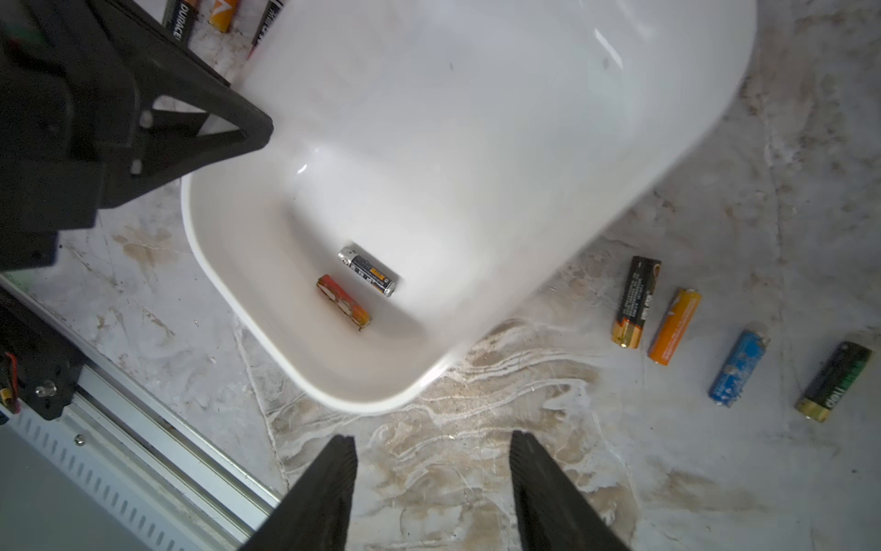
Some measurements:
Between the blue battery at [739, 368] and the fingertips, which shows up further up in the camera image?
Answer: The blue battery at [739, 368].
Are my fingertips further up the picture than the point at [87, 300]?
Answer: No.
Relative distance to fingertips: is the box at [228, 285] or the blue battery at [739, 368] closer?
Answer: The box.
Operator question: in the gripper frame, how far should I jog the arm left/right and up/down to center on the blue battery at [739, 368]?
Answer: Right 16.9 cm, down 3.3 cm.
